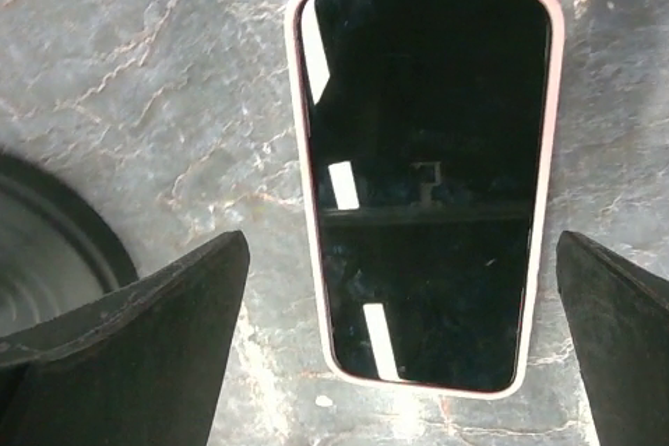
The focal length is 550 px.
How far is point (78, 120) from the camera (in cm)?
19.2
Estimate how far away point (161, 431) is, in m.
0.097
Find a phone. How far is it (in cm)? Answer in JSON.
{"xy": [425, 70], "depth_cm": 15.1}
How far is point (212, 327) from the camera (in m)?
0.123
